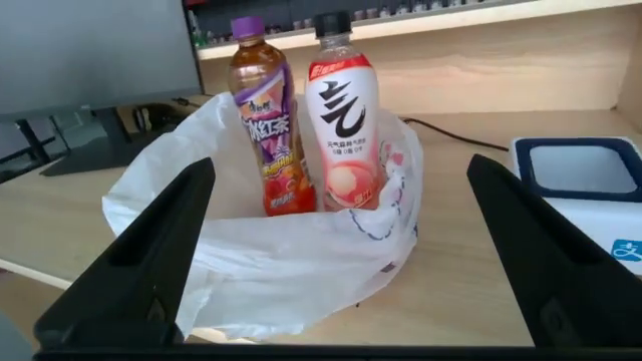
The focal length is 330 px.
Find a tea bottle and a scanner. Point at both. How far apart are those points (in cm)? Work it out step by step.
Tea bottle: at (268, 130), depth ≈ 33.0 cm
Scanner: at (581, 186), depth ≈ 26.9 cm
Offset across the image ≈ 27.4 cm
Depth offset = 33.0 - 26.9 = 6.1 cm
Total distance = sqrt(offset across the image^2 + depth offset^2) = sqrt(27.4^2 + 6.1^2) = 28.1 cm
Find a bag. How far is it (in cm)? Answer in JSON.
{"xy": [291, 271], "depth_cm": 22.8}
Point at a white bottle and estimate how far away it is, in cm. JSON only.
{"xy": [345, 119], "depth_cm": 28.4}
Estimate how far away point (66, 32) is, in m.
0.66
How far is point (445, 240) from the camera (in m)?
0.32
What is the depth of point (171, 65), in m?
0.64
